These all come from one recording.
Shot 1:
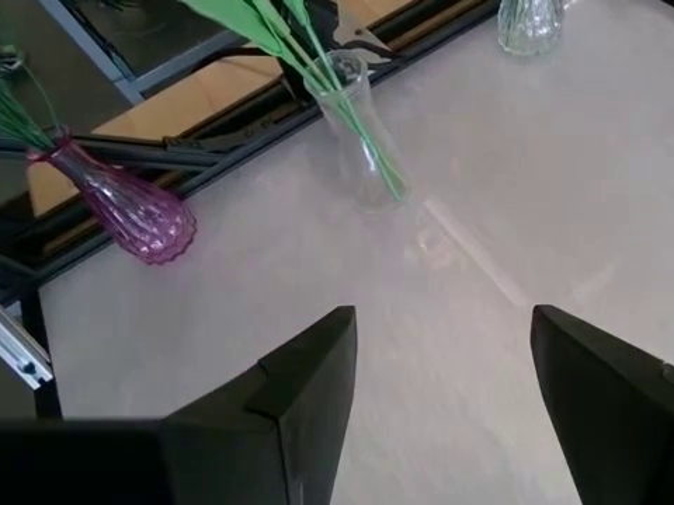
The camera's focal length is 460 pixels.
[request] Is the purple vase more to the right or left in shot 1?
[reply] left
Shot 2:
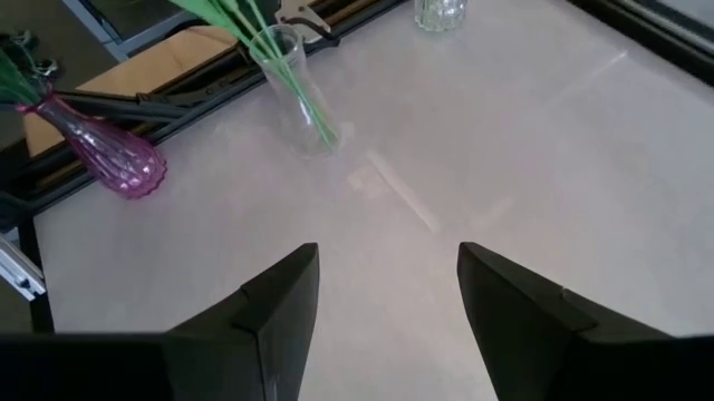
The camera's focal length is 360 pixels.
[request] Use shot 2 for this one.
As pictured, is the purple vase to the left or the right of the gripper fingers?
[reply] left
